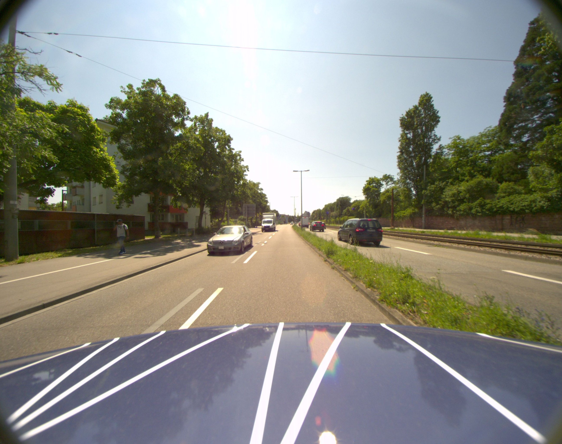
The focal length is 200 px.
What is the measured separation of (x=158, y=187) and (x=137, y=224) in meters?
4.29

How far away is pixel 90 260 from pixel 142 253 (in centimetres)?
218

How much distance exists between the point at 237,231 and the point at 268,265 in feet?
15.5

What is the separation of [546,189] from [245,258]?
25.9 meters

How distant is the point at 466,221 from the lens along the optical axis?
2488 cm

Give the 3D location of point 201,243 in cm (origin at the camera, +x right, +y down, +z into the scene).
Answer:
(-611, 148, 1494)

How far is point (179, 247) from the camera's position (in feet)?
41.5

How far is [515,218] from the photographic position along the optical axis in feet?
63.8

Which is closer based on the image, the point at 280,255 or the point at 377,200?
the point at 280,255

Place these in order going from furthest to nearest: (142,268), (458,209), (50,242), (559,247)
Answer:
(458,209), (559,247), (50,242), (142,268)

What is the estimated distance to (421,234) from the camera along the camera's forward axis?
24.7 metres

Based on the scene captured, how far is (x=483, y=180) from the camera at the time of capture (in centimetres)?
2288

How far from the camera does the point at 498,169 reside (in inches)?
998

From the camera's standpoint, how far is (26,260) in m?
8.70

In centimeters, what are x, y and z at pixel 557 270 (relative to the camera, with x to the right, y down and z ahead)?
(980, 163, 703)

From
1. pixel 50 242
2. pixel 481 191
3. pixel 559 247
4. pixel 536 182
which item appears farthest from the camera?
pixel 481 191

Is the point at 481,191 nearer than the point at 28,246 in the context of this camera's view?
No

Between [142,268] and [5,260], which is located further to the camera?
[5,260]

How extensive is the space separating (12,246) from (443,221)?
4005cm

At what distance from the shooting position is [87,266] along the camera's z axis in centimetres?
751

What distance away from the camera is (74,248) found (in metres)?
12.0

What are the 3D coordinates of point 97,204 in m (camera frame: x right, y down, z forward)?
(-26.29, -2.82, 28.02)

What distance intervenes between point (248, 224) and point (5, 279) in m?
44.4
